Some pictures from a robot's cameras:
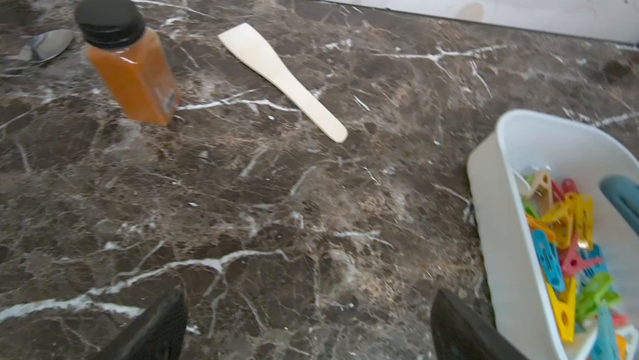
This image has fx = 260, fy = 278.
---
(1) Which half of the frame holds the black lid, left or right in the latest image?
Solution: Left
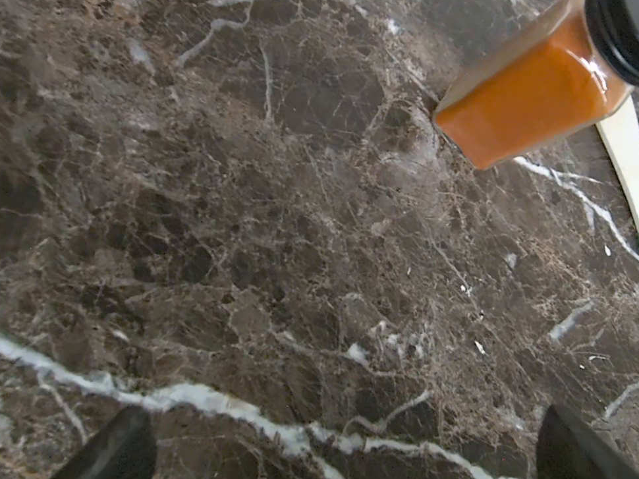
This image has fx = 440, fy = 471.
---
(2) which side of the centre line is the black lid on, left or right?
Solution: Right
